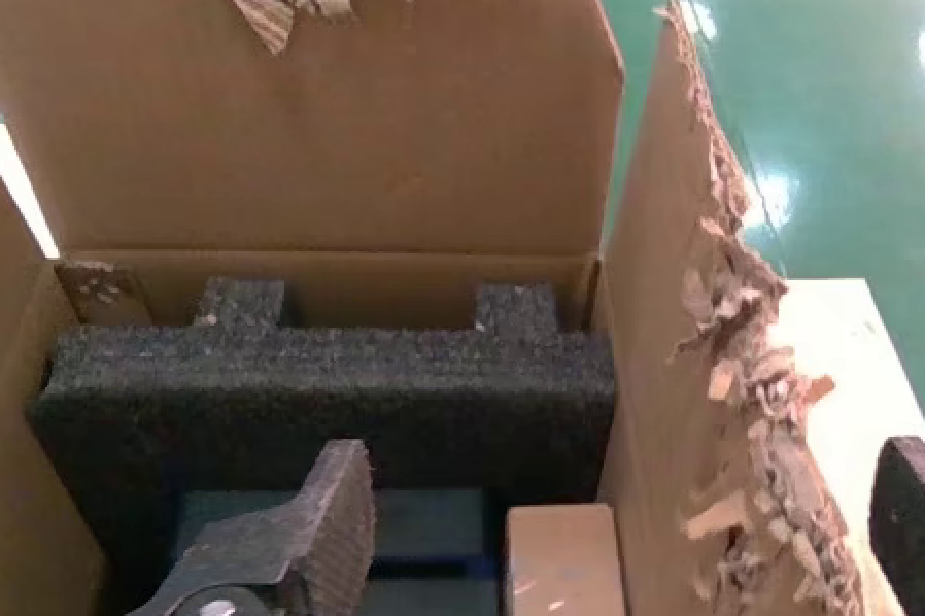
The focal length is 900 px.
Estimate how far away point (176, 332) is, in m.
0.410
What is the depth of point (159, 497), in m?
0.446
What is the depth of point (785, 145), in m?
1.693
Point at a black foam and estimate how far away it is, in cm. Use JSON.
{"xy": [202, 404], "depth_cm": 40.1}
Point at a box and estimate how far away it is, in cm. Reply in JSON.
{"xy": [336, 134], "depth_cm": 39.7}
